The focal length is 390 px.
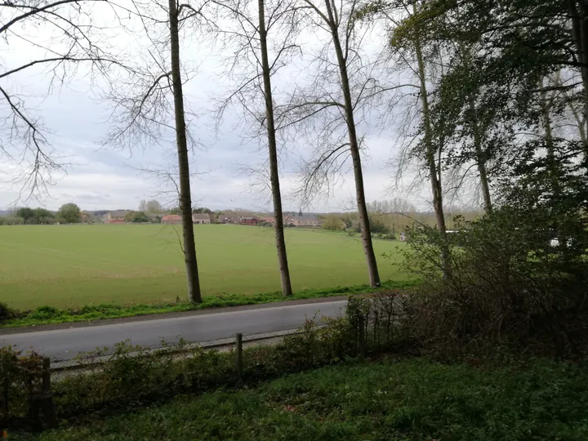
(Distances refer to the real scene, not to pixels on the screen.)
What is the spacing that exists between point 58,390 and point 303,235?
3457 cm

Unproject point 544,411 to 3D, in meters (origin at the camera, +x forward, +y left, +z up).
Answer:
(4.29, -2.73, -2.08)

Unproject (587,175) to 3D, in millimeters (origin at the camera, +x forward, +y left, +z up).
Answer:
(8594, -6406, 989)

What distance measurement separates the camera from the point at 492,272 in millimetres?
7543

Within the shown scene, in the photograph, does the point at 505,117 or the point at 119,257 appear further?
the point at 119,257

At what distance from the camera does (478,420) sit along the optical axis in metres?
4.23

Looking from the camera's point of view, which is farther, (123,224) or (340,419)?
(123,224)

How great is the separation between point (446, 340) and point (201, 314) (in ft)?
24.0

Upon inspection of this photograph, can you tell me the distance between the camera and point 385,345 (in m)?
8.04

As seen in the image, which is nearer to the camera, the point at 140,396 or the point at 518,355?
the point at 140,396

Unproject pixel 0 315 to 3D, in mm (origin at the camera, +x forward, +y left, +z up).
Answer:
(11305, 8427, -2731)

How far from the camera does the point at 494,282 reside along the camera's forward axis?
7531 millimetres

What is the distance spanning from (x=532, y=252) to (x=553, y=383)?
3.08m

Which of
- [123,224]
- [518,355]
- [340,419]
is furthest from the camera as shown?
[123,224]

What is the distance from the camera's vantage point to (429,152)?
1097 centimetres

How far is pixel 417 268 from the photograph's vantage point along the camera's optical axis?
9.20 meters

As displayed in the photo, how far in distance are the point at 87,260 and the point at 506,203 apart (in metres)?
28.3

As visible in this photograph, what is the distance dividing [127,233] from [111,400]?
39.4 m

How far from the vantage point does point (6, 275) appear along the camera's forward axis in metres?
20.7

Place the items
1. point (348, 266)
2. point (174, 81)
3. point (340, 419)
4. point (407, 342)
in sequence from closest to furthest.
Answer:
point (340, 419) < point (407, 342) < point (174, 81) < point (348, 266)

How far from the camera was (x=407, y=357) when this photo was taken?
25.1 feet

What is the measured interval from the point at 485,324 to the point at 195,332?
6.42 m

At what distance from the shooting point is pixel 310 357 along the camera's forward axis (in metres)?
6.98
